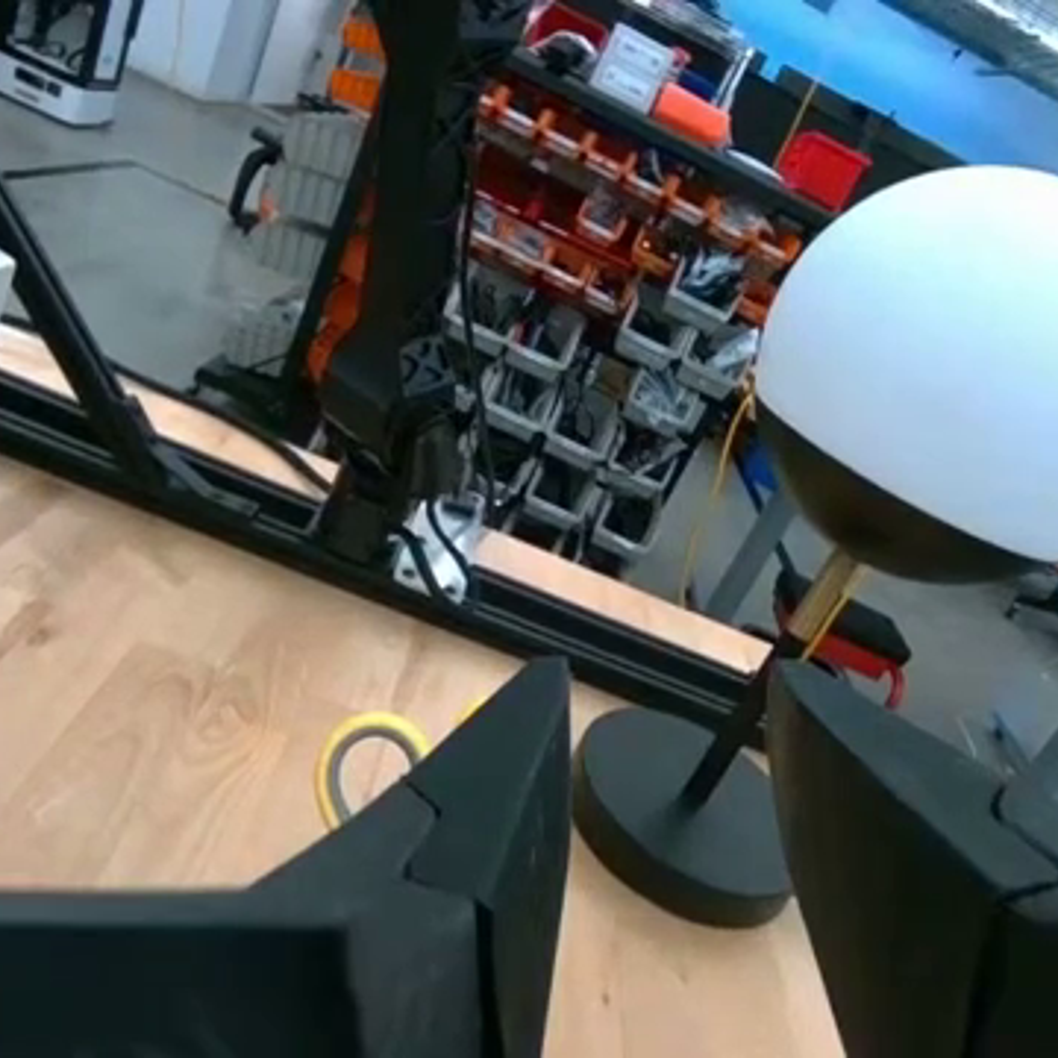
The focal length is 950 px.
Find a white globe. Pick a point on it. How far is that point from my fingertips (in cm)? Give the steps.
Where the fingertips would meet: at (663, 696), depth ~ 10.9 cm
White globe: at (980, 324), depth ~ 39.9 cm
Forward = object depth - fingertip depth = 39.9 - 10.9 = 29.0 cm
Right of the fingertips ~ 16.3 cm
Down from the fingertips ~ -10.7 cm
Straight-line distance = sqrt(forward**2 + right**2 + down**2) = sqrt(29.0**2 + 16.3**2 + (-10.7)**2) = 34.9 cm
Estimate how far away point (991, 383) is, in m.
0.397
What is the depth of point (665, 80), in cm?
202.8
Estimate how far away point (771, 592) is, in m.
2.917
